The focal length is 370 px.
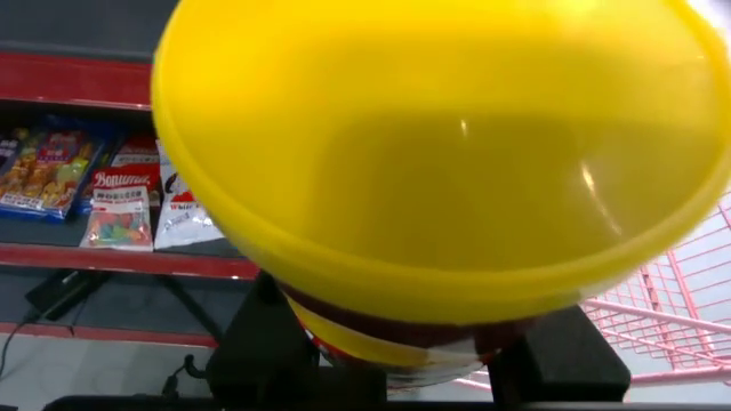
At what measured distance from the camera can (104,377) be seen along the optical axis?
1.028m

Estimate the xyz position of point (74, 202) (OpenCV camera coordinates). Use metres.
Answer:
(-0.537, -0.005, 0.710)

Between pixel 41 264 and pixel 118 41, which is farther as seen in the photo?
pixel 41 264

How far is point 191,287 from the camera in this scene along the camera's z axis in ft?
3.451

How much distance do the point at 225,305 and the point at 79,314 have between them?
0.387 metres

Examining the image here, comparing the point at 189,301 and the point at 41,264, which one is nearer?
the point at 41,264

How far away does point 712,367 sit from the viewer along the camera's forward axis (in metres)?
0.536

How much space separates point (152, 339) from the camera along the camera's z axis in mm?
1028

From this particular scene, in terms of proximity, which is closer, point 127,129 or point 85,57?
point 85,57

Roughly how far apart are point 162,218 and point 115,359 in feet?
2.025

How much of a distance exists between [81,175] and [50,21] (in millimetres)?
460

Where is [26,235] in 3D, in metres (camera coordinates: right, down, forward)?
(-0.607, 0.055, 0.690)

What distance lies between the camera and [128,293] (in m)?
1.048

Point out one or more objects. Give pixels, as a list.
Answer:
- yellow-lidded canister (433, 148)

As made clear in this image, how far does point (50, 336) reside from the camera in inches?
40.30

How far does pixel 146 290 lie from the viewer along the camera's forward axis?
1.053m

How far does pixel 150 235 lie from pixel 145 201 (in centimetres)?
6.5

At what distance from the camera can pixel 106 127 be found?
792 millimetres
